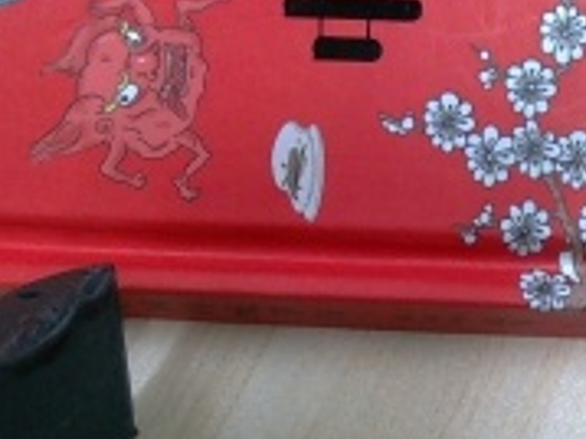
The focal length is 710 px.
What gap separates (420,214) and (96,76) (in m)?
0.044

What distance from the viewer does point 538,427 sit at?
0.090 meters

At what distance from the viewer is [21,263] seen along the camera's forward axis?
9.5 centimetres

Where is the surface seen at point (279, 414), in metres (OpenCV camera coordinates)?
(-0.001, 0.026, 0.097)

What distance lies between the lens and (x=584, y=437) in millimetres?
89

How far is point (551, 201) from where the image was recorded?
0.272ft

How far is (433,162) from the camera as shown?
3.39 inches

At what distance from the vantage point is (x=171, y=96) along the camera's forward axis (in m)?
0.093

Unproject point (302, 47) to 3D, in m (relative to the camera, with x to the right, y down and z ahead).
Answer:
(0.002, -0.021, 0.090)

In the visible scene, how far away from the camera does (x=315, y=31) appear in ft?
0.296

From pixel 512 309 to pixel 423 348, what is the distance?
0.019 meters

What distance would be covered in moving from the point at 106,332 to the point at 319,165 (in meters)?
0.031

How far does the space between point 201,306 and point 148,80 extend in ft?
0.096

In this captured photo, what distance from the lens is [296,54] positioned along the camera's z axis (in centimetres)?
9.0

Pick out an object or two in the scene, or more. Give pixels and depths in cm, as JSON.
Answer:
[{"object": "book", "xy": [404, 47], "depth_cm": 8.8}]
